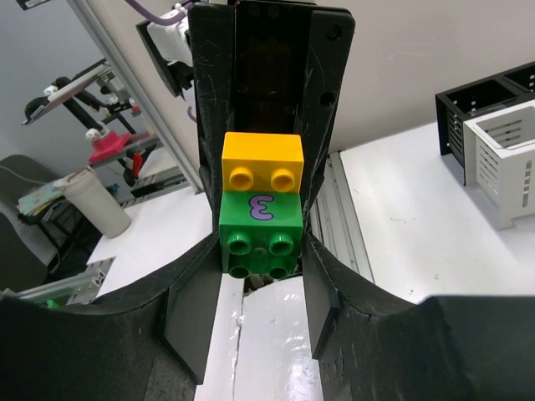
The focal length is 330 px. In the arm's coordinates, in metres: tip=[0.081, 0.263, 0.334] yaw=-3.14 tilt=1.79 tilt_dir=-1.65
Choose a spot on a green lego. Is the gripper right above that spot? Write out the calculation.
Green lego: pixel (261, 223)
Where the gripper would land: (261, 240)
Offset right in the image ≈ 0.009 m
Offset up in the image ≈ -0.014 m (measured parallel to the ground, though from here the point appears above the landing spot)
Image right, in the arm's axes = (cos(yaw), sin(yaw)) = (cos(-3.14), sin(-3.14)) = (-1.000, -0.002)
Image up, in the arm's axes = (-sin(yaw), cos(yaw)) = (0.002, -1.000)
Move = offset right × image right + offset up × image up = 0.009 × (-1.000, -0.002) + (-0.014) × (0.002, -1.000) = (-0.009, 0.014) m
New position = tip + move = (0.081, 0.263) + (-0.009, 0.014) = (0.072, 0.277) m
Length of the move = √((-0.009)² + 0.014²) = 0.017 m
Lined up (within 0.02 m)? 0.017 < 0.02, so yes
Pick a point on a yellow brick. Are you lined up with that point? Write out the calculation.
Yellow brick: pixel (261, 162)
Where the gripper would land: (261, 240)
Offset right in the image ≈ 0.016 m
Offset up in the image ≈ -0.001 m
Image right, in the arm's axes = (cos(yaw), sin(yaw)) = (cos(-3.14), sin(-3.14)) = (-1.000, -0.002)
Image up, in the arm's axes = (-sin(yaw), cos(yaw)) = (0.002, -1.000)
Move = offset right × image right + offset up × image up = 0.016 × (-1.000, -0.002) + (-0.001) × (0.002, -1.000) = (-0.016, 0.001) m
New position = tip + move = (0.081, 0.263) + (-0.016, 0.001) = (0.065, 0.264) m
Length of the move = √((-0.016)² + 0.001²) = 0.016 m
Lined up (within 0.02 m)? 0.016 < 0.02, so yes
